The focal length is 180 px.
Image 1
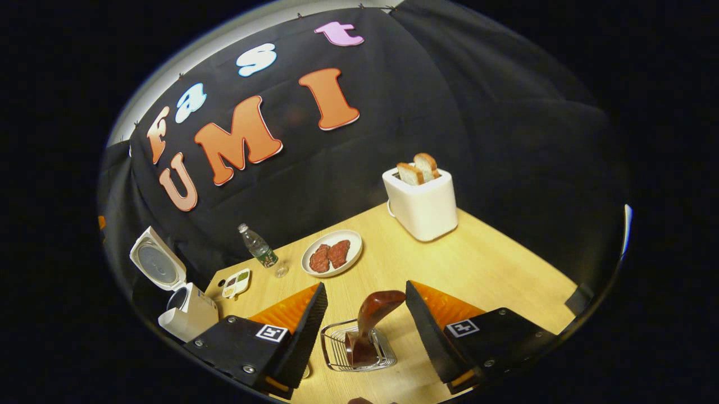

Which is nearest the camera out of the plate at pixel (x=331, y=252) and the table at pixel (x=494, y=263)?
The table

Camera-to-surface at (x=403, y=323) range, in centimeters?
About 23.4 centimetres

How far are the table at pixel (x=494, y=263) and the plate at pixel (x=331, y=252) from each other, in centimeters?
About 42.7 centimetres

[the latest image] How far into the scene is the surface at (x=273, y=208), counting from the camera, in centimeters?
About 69.4 centimetres

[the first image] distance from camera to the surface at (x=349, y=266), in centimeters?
About 42.7 centimetres

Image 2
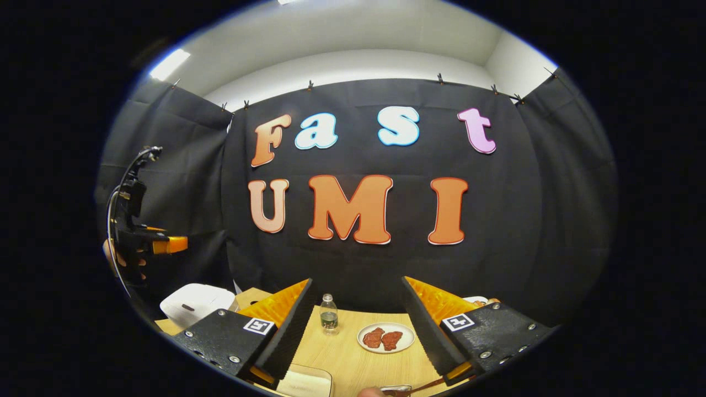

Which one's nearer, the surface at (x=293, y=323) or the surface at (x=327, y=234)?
The surface at (x=293, y=323)

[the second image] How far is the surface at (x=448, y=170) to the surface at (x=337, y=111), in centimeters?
About 63.2 centimetres

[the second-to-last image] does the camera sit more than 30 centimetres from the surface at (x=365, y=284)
Yes

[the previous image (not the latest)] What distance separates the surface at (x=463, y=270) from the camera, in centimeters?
About 28.6 centimetres

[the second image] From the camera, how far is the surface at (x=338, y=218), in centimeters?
About 74.1 centimetres

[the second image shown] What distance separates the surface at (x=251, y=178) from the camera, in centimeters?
About 91.3 centimetres

